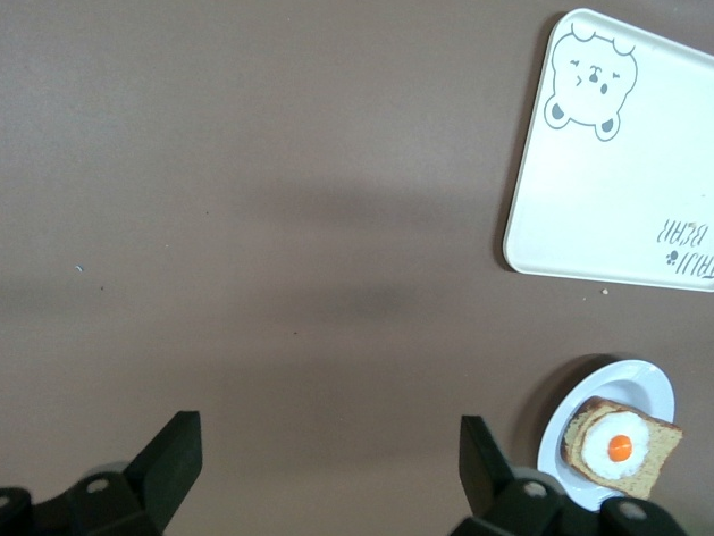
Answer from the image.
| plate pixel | (656, 387) |
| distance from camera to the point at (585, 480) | 58.0 centimeters |
